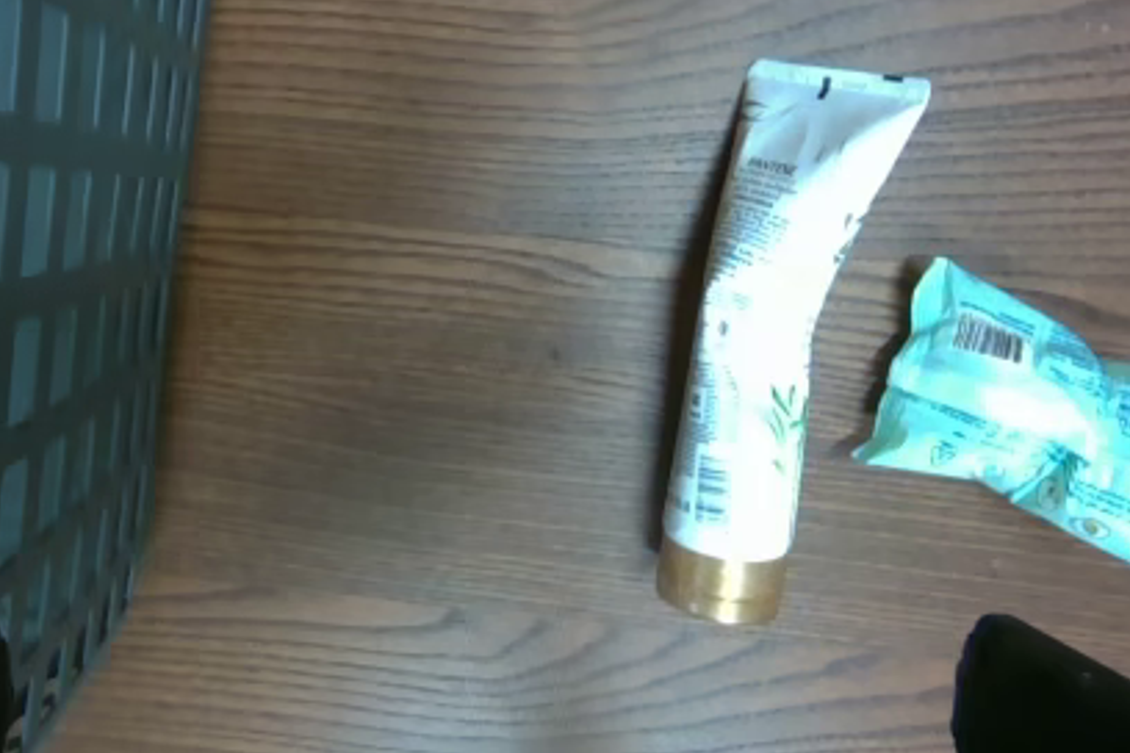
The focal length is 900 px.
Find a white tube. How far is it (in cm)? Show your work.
Location: (826, 125)
Endpoints: (684, 607), (842, 73)
Apparent size = sqrt((842 - 684)**2 + (607 - 73)**2) = 557 px
Real size ~ 20.3 cm
Distance = focal length * real size / apparent size = 900 * 20.3 / 557 = 32.8 cm
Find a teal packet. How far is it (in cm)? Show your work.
Location: (1028, 416)
Endpoints: (1016, 504), (1079, 341)
Apparent size = sqrt((1079 - 1016)**2 + (504 - 341)**2) = 175 px
Real size ~ 6.5 cm
Distance = focal length * real size / apparent size = 900 * 6.5 / 175 = 33.4 cm
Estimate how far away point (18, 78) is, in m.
0.198
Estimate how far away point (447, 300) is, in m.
0.372
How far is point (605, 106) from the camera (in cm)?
35.7
